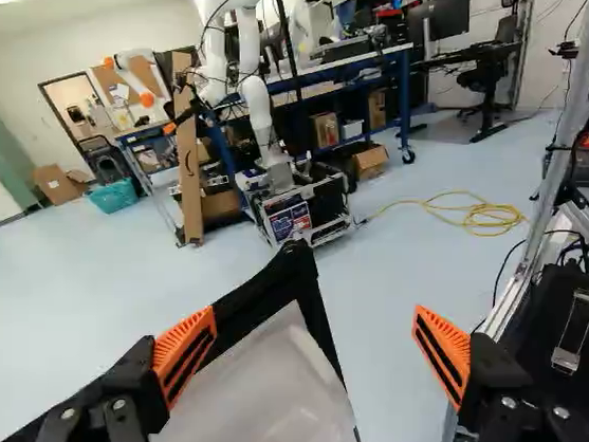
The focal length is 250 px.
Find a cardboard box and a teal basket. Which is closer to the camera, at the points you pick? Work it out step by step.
Cardboard box: at (370, 162), depth: about 238.6 cm
Teal basket: at (116, 196), depth: about 337.1 cm
Depths: 238.6 < 337.1
Closer: cardboard box
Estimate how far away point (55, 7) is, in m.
3.77
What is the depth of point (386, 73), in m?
2.18
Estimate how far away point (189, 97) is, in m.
1.28
